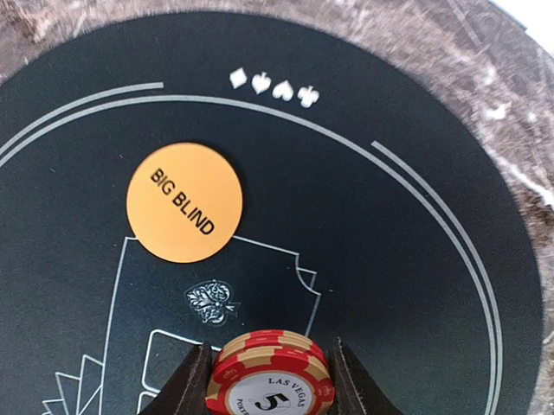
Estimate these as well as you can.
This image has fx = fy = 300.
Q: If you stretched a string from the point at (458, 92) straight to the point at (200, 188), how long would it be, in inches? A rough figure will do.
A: Roughly 6 inches.
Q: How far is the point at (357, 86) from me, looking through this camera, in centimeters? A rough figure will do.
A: Roughly 13 centimeters.
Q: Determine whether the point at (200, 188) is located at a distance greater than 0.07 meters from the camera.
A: Yep.
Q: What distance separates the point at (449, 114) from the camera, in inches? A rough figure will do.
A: Roughly 5 inches.
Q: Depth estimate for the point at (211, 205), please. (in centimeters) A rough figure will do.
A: Roughly 12 centimeters.
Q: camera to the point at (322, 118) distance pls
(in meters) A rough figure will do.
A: Roughly 0.13 meters.
